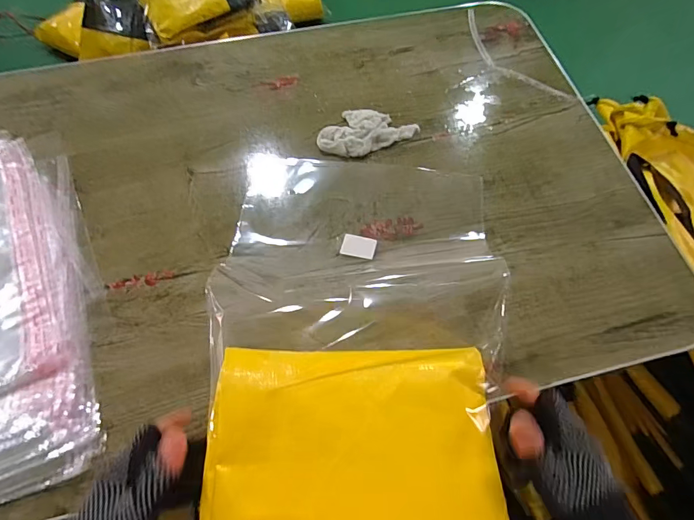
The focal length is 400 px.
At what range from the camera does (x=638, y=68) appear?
1447mm

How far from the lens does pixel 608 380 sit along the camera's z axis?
661 millimetres

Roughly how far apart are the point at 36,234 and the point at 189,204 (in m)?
0.17

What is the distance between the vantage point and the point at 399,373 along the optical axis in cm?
35.0

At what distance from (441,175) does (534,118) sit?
0.559ft

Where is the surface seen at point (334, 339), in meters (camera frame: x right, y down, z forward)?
(-0.013, 0.086, 0.432)

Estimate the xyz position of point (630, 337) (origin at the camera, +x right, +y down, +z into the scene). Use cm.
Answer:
(31.1, 8.5, 43.6)

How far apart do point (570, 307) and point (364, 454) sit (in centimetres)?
29.2

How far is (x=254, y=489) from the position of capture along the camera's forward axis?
29.6cm

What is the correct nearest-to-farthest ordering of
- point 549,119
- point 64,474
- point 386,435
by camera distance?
1. point 386,435
2. point 64,474
3. point 549,119

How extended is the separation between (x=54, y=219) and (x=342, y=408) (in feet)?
1.37

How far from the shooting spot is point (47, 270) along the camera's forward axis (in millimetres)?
450

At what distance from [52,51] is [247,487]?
153.0 cm

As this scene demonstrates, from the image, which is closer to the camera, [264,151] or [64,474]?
[64,474]

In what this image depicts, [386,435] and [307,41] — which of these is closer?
[386,435]

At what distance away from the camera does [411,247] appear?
1.549 feet

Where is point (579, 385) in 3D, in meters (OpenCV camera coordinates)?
(0.399, 0.215, 0.683)

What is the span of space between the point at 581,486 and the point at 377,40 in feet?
2.03

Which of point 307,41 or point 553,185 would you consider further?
point 307,41

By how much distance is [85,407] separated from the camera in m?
0.39

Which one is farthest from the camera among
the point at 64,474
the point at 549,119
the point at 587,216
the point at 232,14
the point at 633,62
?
the point at 633,62

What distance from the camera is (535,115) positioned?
0.56 m

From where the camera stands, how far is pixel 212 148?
1.749ft
